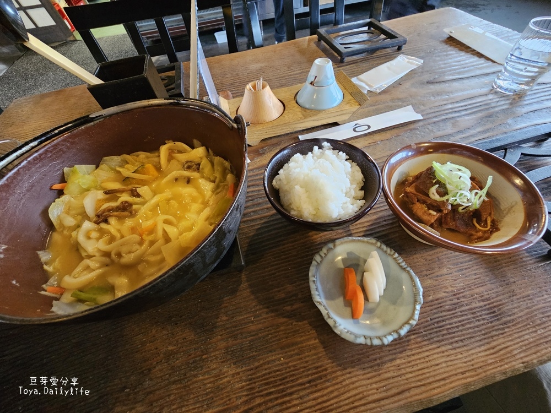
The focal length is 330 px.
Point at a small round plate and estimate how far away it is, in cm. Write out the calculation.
Location: (373, 314)
Edge pixels: (316, 254), (411, 327)
Size in pixels = √((411 − 316)² + (327 − 254)²) = 120 px
Physical size ≈ 10.2 cm
Depth = focal length × physical size / size in pixels = 330 × 10.2 / 120 = 28.0 cm
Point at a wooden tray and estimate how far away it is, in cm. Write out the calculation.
Location: (300, 113)
Edge pixels: (231, 117), (367, 97)
Size in pixels = √((367 − 231)² + (117 − 97)²) = 137 px
Physical size ≈ 18.8 cm
Depth = focal length × physical size / size in pixels = 330 × 18.8 / 137 = 45.3 cm
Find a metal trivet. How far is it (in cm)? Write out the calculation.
Location: (360, 37)
Edge pixels: (317, 38), (404, 37)
Size in pixels = √((404 − 317)² + (38 − 37)²) = 87 px
Physical size ≈ 15.7 cm
Depth = focal length × physical size / size in pixels = 330 × 15.7 / 87 = 59.6 cm
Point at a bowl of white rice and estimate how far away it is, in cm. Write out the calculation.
Location: (322, 184)
Edge pixels: (264, 180), (381, 186)
Size in pixels = √((381 − 264)² + (186 − 180)²) = 117 px
Physical size ≈ 11.4 cm
Depth = focal length × physical size / size in pixels = 330 × 11.4 / 117 = 32.2 cm
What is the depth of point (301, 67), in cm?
55.3
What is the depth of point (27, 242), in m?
0.29
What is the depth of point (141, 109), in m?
0.33
